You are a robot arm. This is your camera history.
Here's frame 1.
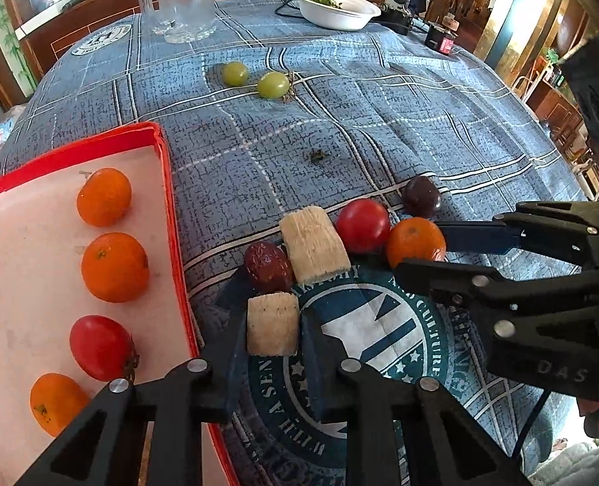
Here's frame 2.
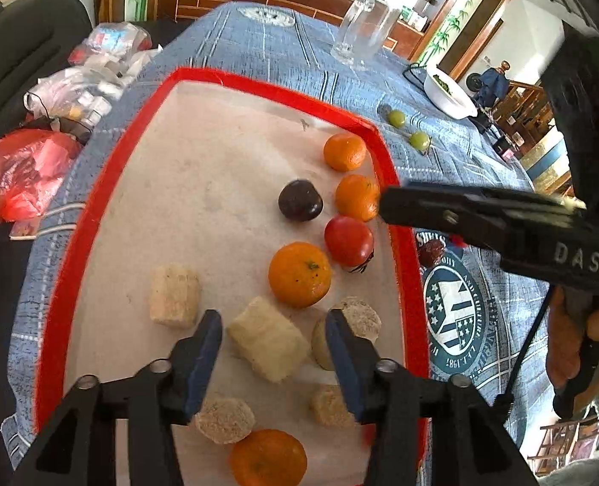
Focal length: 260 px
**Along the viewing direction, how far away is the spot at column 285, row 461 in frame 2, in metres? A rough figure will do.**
The distance from the camera to the spot at column 285, row 461 in frame 2 comes out to 0.08 meters.

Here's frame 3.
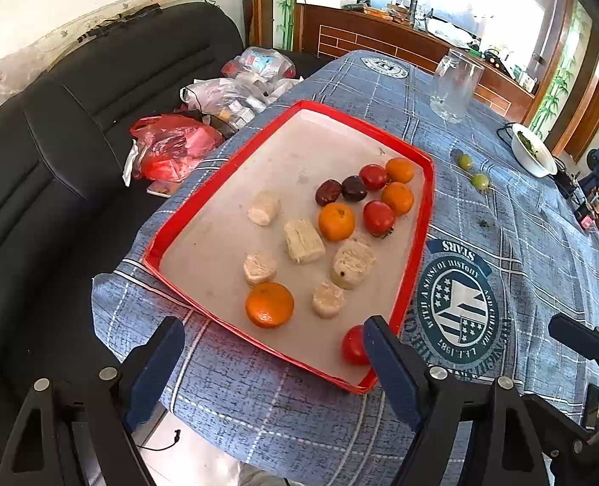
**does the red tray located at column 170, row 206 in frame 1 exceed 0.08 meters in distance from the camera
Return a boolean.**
True

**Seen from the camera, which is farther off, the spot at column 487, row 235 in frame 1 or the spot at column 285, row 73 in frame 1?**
From the camera's viewpoint, the farther of the spot at column 487, row 235 in frame 1 and the spot at column 285, row 73 in frame 1 is the spot at column 285, row 73 in frame 1.

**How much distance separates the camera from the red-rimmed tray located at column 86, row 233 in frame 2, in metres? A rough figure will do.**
Measured from the camera, the red-rimmed tray located at column 86, row 233 in frame 2 is 0.10 meters away.

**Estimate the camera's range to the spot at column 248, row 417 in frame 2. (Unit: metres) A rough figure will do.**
The spot at column 248, row 417 in frame 2 is at a depth of 0.09 meters.

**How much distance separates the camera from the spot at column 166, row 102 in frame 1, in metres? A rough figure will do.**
Along the camera's viewing axis, the spot at column 166, row 102 in frame 1 is 0.19 meters out.

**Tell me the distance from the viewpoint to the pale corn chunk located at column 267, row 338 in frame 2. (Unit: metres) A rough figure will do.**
The camera depth at the pale corn chunk located at column 267, row 338 in frame 2 is 0.11 meters.

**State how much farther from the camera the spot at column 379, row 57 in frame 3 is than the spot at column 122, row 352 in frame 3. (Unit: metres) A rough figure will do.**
The additional distance from the camera to the spot at column 379, row 57 in frame 3, beyond the spot at column 122, row 352 in frame 3, is 0.40 meters.

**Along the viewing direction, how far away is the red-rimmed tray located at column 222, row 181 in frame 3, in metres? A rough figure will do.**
The red-rimmed tray located at column 222, row 181 in frame 3 appears at a camera distance of 0.25 meters.

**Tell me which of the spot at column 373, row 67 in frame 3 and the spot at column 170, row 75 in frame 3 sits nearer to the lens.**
Comparing the spot at column 373, row 67 in frame 3 and the spot at column 170, row 75 in frame 3, the smaller distance from the camera belongs to the spot at column 373, row 67 in frame 3.

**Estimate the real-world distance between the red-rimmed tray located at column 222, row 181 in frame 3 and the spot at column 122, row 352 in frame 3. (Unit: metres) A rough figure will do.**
The spot at column 122, row 352 in frame 3 lies at a distance from the red-rimmed tray located at column 222, row 181 in frame 3 of about 0.19 meters.

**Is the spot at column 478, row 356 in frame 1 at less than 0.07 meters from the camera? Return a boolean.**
False

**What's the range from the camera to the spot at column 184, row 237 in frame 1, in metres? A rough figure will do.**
From where the picture was taken, the spot at column 184, row 237 in frame 1 is about 0.14 meters away.

